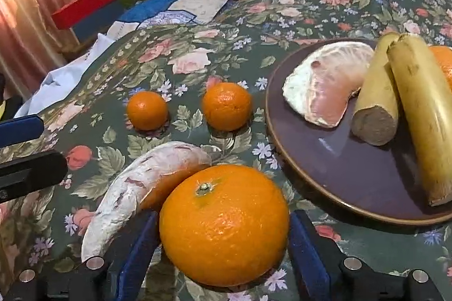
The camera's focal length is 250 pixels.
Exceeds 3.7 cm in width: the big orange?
Yes

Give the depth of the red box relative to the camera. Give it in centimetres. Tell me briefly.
The estimated depth of the red box from the camera is 77.2 cm.

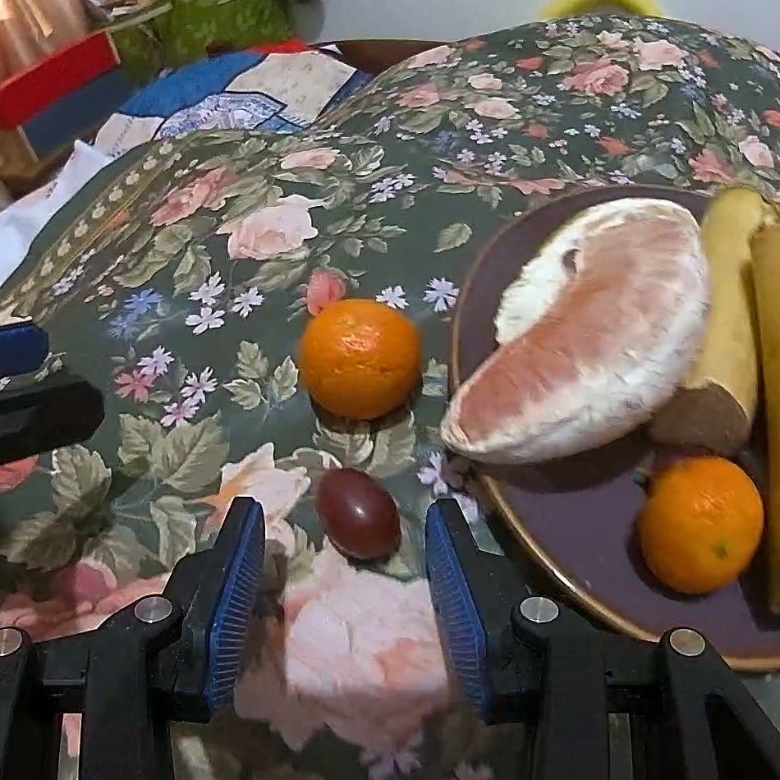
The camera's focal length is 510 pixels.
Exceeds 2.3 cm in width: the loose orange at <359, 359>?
Yes

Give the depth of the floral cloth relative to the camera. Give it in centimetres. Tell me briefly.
The estimated depth of the floral cloth from the camera is 20.5 cm.

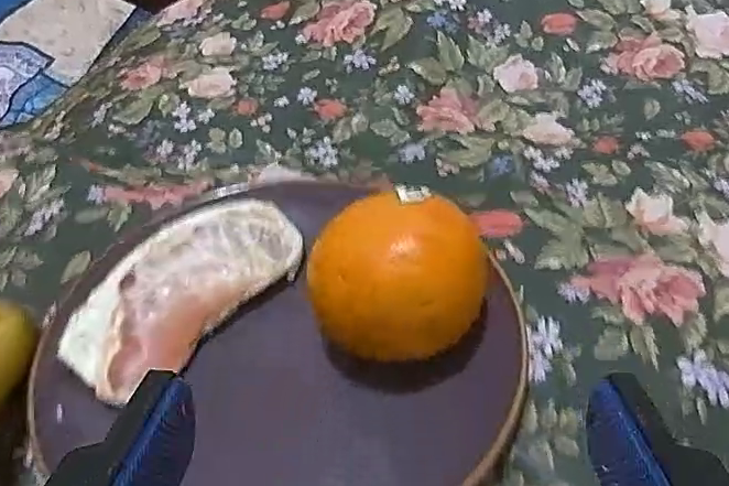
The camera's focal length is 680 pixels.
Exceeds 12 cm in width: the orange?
No

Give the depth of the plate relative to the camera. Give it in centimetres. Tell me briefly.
The estimated depth of the plate from the camera is 22.3 cm.

